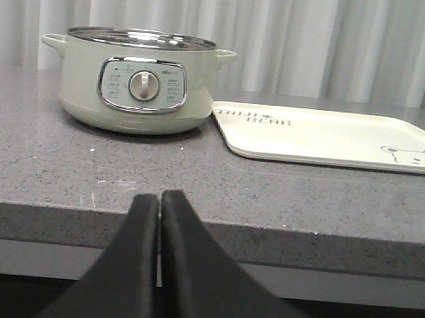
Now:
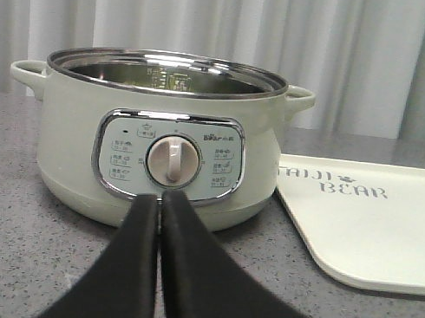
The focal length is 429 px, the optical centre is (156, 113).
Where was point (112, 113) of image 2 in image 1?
[108, 59]
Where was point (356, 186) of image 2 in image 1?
[271, 119]
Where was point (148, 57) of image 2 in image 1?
[130, 34]
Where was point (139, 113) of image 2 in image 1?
[124, 58]
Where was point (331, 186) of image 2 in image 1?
[254, 119]
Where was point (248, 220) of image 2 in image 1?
[192, 130]
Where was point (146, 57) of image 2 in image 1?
[128, 34]
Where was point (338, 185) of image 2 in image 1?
[259, 119]
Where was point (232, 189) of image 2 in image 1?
[179, 103]
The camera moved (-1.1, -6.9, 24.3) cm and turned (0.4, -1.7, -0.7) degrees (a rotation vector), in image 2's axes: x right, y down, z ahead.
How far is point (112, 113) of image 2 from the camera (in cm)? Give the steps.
Same point in image 1: (108, 59)
Lens distortion: small
Without the rotation = (108, 59) rotated by (-0.4, 1.7, 0.7) degrees = (122, 62)
Disparity in y = 62 - 113 = -51 px
Pixels from centre = 62 - 113 = -51 px
Depth = (focal length * move down - pixels from centre * move ahead) / disparity = (429 * (-6.9) - (-51) * 24.3) / (-51) = (-2960.1 - (-1239.3)) / (-51) = -1720.8 / (-51) = 33.7 cm
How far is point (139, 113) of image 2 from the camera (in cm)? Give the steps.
Same point in image 1: (124, 58)
Lens distortion: small
Without the rotation = (124, 58) rotated by (-0.4, 1.7, 0.7) degrees = (137, 61)
Disparity in y = 61 - 113 = -52 px
Pixels from centre = 61 - 113 = -52 px
Depth = (focal length * move down - pixels from centre * move ahead) / disparity = (429 * (-6.9) - (-52) * 24.3) / (-52) = (-2960.1 - (-1263.6)) / (-52) = -1696.5 / (-52) = 32.6 cm
